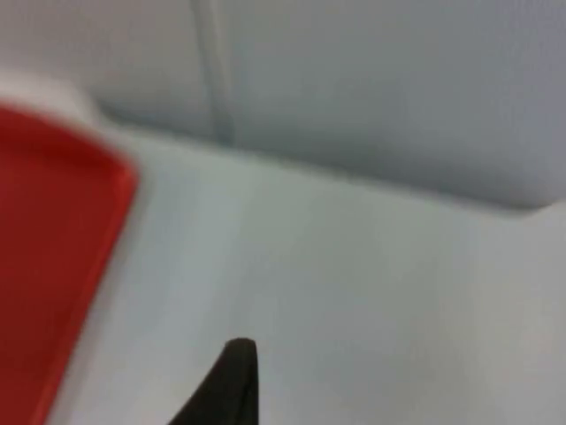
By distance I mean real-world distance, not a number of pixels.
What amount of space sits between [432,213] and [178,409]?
0.237 metres

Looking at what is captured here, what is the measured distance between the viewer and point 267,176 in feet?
1.431

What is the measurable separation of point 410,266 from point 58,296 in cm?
25.2

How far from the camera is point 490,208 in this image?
43.9 cm

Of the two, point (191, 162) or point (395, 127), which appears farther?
point (191, 162)

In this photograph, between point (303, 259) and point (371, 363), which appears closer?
point (371, 363)

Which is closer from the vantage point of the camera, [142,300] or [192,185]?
[142,300]

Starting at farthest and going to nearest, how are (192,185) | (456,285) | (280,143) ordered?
1. (280,143)
2. (192,185)
3. (456,285)

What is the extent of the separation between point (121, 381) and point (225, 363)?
0.280m

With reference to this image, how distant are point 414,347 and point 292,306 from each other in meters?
0.088

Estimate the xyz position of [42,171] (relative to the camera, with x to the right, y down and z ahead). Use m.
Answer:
(-0.188, -0.044, 0.427)

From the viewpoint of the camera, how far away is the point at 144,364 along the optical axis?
359mm

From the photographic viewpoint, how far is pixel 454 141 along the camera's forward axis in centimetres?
40.4

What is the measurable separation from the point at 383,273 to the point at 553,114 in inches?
6.06

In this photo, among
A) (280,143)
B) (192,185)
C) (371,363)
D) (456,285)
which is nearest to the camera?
(371,363)

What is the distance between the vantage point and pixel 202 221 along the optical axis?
1.357ft

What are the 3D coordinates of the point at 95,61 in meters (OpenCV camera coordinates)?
(-0.145, -0.130, 0.424)

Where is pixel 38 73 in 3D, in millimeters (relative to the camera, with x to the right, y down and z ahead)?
(-205, -130, 458)

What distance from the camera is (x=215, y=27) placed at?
358 mm

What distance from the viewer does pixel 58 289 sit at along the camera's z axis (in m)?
0.380

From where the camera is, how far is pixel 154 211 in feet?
1.368

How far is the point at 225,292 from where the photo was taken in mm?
385

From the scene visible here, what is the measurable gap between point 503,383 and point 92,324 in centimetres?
27.8
